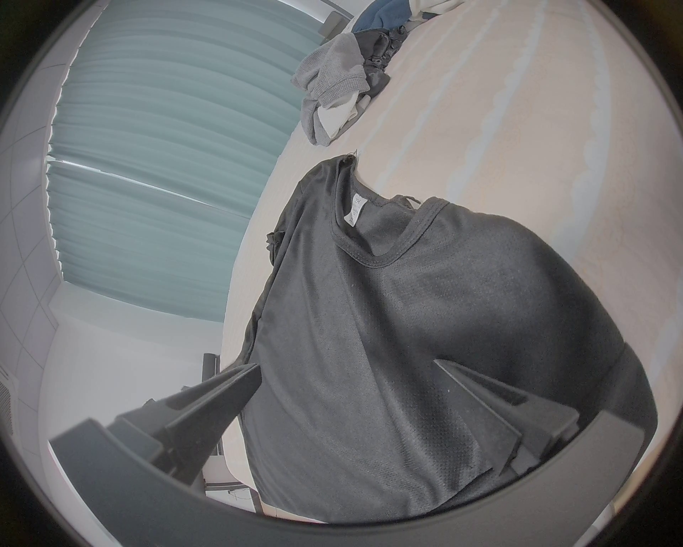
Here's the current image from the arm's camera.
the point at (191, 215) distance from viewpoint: 50.6 in
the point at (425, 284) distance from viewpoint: 4.2 in
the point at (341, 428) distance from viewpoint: 4.9 in
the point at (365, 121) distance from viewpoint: 8.7 in
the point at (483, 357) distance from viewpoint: 2.7 in
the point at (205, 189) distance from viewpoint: 47.3 in
